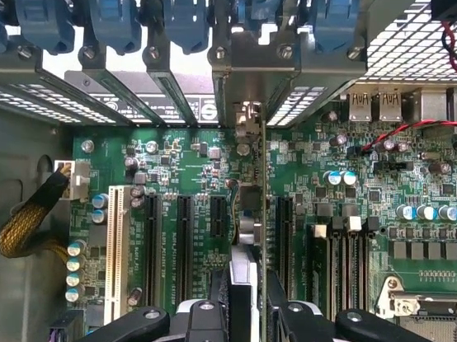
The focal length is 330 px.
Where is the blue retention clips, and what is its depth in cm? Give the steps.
Pixel: (186, 6)
Opposite edges: (164, 16), (206, 13)
Apparent size = sqrt((206 - 164)^2 + (16 - 13)^2) = 42 px
Real size: about 1.1 cm
Distance = focal length * real size / apparent size = 330 * 1.1 / 42 = 8.6 cm
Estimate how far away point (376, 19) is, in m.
0.104
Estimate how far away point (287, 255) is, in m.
0.200
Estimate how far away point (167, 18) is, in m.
0.087
